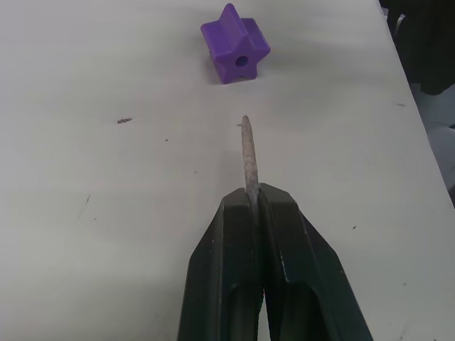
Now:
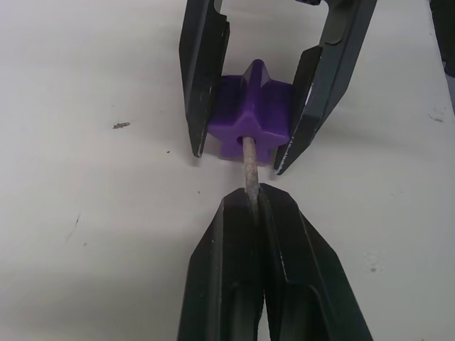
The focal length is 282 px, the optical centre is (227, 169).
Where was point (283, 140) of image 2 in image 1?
moved
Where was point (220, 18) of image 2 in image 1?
moved
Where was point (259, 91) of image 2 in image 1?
moved
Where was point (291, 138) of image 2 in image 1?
moved
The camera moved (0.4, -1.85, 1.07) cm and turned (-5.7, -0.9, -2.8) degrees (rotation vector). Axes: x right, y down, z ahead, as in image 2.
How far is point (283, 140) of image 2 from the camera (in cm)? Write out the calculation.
Same point in image 1: it moved, so can't triangulate
Estimated depth ≈ 10.4 cm
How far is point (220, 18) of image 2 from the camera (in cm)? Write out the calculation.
Same point in image 1: it moved, so can't triangulate
Estimated depth ≈ 9.6 cm
